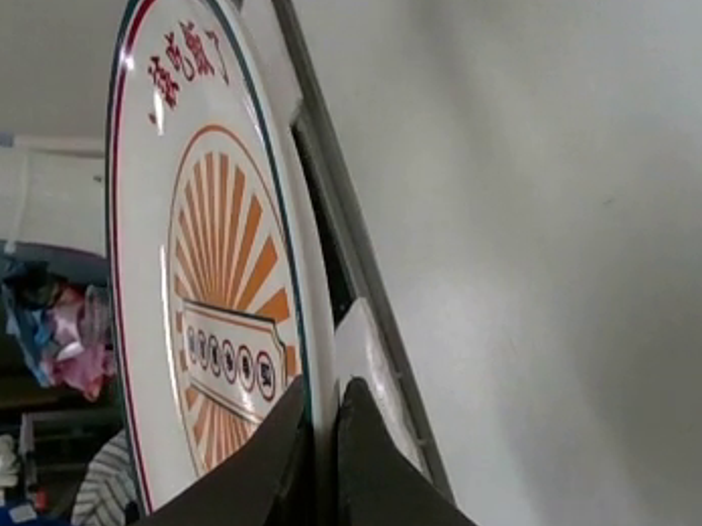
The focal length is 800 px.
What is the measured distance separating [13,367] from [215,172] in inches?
163.07

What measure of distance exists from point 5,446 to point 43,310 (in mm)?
565

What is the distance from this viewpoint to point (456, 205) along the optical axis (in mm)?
486

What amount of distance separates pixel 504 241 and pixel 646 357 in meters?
0.12

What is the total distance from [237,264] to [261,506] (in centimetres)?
10.9

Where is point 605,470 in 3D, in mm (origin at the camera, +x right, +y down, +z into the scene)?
(121, 98, 368)

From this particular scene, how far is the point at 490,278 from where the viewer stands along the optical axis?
45.4cm

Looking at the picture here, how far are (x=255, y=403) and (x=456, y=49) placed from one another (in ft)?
1.17

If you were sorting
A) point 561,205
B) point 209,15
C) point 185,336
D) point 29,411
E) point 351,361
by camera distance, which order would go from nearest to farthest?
point 209,15, point 185,336, point 561,205, point 351,361, point 29,411

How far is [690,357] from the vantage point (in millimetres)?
325

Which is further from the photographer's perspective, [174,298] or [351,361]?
[351,361]

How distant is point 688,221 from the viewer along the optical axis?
328 mm

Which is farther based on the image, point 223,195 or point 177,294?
point 177,294

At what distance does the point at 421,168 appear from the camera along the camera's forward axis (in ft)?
1.72

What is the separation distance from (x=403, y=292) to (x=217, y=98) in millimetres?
373

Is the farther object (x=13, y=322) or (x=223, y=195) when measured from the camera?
(x=13, y=322)

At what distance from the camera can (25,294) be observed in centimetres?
267.8

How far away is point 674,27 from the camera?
33.8 centimetres

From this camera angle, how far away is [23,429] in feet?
10.16

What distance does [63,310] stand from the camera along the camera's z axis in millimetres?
2532

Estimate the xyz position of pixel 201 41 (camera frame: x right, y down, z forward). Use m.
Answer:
(-0.033, -0.049, 0.180)

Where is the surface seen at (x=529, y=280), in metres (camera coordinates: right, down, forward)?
(0.095, 0.009, 0.422)

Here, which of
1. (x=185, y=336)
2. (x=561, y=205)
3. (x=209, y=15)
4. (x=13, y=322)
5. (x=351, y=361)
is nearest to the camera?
(x=209, y=15)
